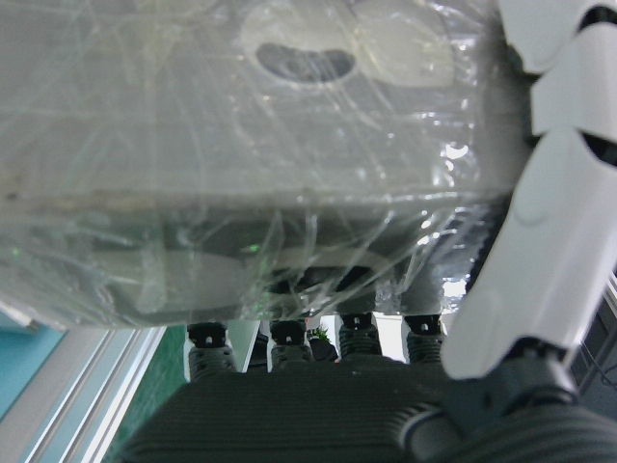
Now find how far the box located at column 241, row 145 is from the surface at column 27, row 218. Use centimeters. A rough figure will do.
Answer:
5 cm.
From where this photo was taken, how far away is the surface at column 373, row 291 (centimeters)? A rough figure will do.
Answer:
15 cm.
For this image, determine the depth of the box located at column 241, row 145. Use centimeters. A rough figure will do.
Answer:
10 cm.
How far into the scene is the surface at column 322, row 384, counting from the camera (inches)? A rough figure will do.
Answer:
4 in.
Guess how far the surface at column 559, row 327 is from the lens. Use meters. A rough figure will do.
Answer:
0.08 m.
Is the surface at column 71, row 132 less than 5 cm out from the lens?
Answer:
No.
